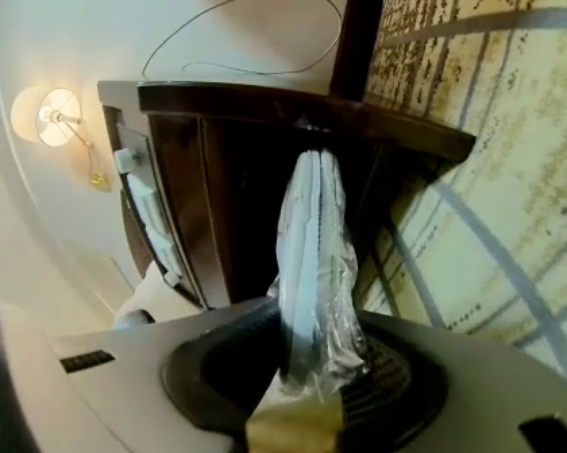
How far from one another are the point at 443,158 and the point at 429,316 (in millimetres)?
218

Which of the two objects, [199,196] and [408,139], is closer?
[408,139]

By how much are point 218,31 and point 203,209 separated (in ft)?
2.040

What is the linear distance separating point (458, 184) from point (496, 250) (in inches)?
3.72

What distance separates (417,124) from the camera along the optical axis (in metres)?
0.164

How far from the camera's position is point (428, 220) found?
251 mm

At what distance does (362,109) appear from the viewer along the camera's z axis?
0.163 metres

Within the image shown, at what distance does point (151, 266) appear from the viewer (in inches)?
34.22

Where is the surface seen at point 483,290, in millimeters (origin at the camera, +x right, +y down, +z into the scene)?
(201, 74, 151)

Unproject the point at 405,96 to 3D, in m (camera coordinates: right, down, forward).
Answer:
(0.235, -0.250, 0.304)

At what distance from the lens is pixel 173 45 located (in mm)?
492

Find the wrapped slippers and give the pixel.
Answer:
[316, 252]

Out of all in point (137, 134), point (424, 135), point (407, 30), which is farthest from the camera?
point (407, 30)

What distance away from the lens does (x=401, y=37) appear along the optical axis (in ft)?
0.948

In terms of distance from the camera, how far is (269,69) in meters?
0.539

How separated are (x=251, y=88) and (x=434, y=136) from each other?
0.638 ft

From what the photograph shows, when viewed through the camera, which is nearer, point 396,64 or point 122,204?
point 396,64

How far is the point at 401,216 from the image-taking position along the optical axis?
323mm
